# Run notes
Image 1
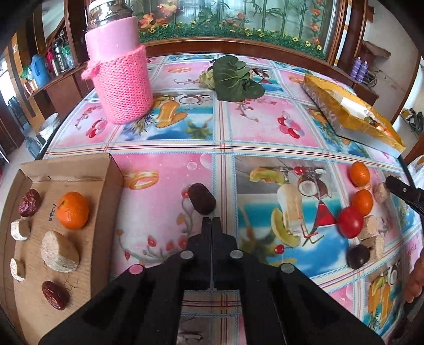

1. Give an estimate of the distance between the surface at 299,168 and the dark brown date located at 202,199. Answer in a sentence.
They're about 0.114 metres apart.
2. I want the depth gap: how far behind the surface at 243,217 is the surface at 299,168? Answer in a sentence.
The surface at 299,168 is farther by 0.030 metres.
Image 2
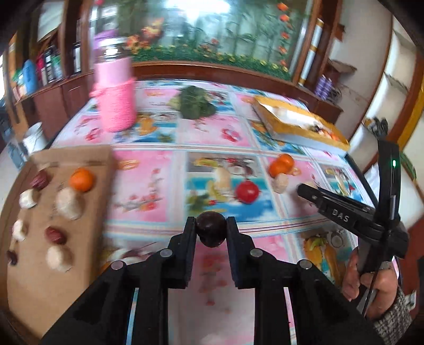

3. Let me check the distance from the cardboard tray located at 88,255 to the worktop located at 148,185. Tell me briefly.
About 0.126 metres, straight-line.
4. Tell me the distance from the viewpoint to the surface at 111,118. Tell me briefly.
Somewhere near 0.252 metres.
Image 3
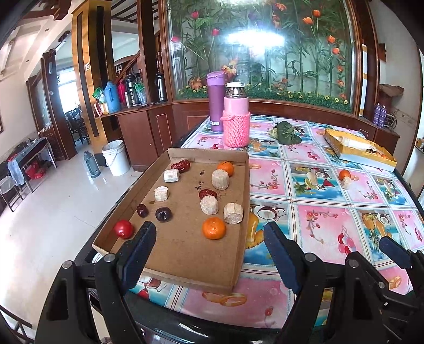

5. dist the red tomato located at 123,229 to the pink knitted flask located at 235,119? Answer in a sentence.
I get 0.368 metres.
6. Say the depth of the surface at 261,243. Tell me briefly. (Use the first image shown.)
About 0.122 metres.
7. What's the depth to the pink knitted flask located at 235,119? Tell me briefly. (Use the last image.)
About 0.424 metres.
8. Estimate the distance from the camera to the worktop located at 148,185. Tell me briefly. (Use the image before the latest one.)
0.213 metres from the camera.
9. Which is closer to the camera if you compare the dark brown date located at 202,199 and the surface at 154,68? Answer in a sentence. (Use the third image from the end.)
It looks like the dark brown date located at 202,199 is nearer.
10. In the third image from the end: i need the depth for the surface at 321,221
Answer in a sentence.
Its depth is about 0.130 metres.
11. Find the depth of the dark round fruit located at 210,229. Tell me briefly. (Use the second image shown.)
Somewhere near 0.113 metres.
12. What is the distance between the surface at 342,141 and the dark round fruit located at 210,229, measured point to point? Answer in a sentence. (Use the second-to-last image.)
It's about 0.525 metres.
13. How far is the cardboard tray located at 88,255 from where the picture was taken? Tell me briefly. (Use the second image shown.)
Maybe 0.107 metres.
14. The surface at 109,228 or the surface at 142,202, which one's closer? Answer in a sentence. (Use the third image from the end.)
The surface at 109,228 is nearer.
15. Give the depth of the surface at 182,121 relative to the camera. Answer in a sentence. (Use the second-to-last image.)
It's 0.334 metres away.
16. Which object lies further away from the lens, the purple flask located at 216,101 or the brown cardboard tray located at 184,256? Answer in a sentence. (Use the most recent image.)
The purple flask sits farther back.
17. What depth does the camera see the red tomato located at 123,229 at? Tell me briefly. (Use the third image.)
0.220 metres or so.
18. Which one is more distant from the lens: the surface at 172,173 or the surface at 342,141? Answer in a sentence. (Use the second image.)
The farther one is the surface at 342,141.
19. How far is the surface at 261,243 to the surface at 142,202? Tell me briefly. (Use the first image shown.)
Somewhere around 0.109 metres.
